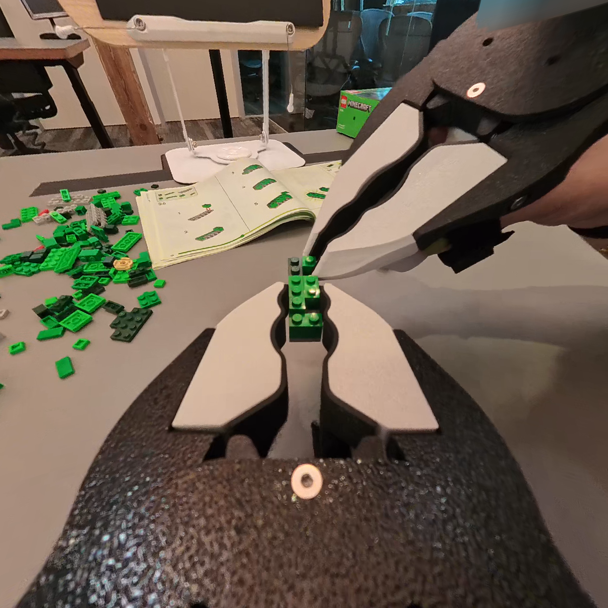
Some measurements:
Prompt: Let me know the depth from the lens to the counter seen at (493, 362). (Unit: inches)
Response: Depth: 7.8 inches.

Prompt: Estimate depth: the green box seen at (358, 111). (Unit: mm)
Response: Close to 538 millimetres.

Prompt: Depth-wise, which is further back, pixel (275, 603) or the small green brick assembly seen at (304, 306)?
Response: The small green brick assembly seen at (304, 306), by depth.

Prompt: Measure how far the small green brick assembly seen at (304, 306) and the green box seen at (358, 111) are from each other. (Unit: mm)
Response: My estimate is 591 millimetres.

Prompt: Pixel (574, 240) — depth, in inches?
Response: Roughly 12.5 inches.

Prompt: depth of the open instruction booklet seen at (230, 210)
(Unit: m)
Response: I'd say 0.326 metres.

